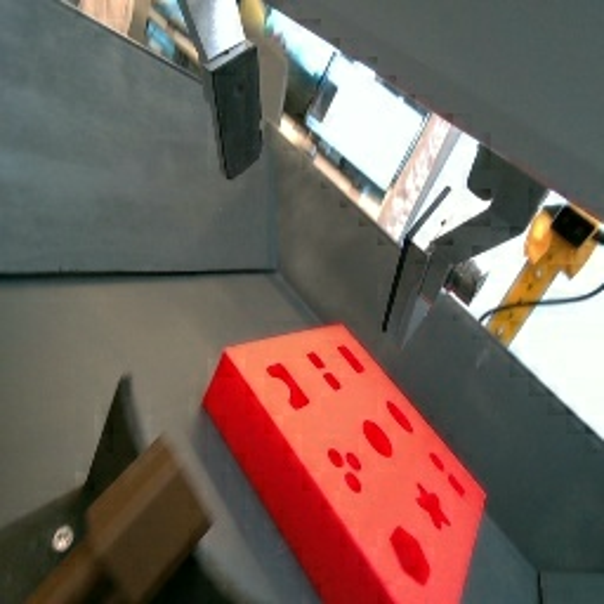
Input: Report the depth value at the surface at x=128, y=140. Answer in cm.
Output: 41.1 centimetres.
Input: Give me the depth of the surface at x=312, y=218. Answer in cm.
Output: 62.6 centimetres.
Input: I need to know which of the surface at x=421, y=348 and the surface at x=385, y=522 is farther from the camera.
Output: The surface at x=421, y=348.
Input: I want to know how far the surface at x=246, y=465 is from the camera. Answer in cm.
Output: 31.0 centimetres.
